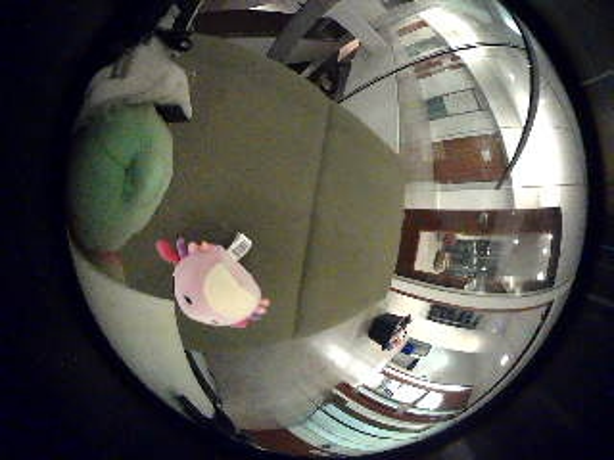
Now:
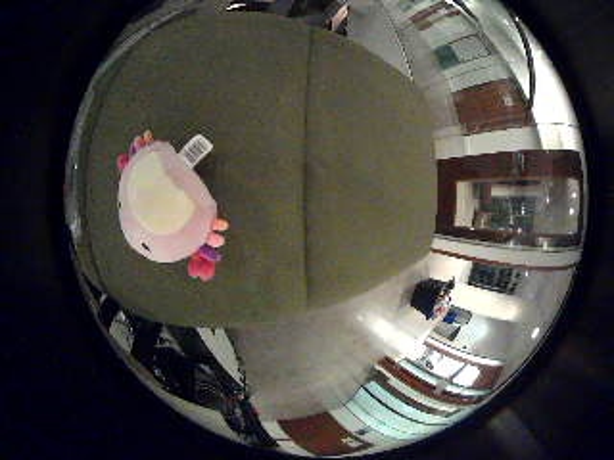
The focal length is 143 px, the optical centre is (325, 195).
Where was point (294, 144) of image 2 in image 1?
[304, 230]
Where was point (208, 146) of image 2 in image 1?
[248, 243]
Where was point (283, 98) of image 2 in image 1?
[301, 191]
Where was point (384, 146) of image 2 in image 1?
[364, 224]
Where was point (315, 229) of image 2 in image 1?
[308, 287]
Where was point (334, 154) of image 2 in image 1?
[329, 236]
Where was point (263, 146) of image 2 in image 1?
[283, 232]
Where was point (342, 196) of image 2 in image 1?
[328, 264]
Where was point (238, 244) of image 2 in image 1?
hidden
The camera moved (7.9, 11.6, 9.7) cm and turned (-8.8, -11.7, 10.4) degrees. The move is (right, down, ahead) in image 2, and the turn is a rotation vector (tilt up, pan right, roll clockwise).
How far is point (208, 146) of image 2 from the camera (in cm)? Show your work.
Match in image 1: (248, 243)
Lens distortion: too large to triangulate
Estimated depth: about 14.1 cm
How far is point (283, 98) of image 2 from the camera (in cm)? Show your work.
Match in image 1: (301, 191)
Lens distortion: too large to triangulate
Estimated depth: about 21.3 cm
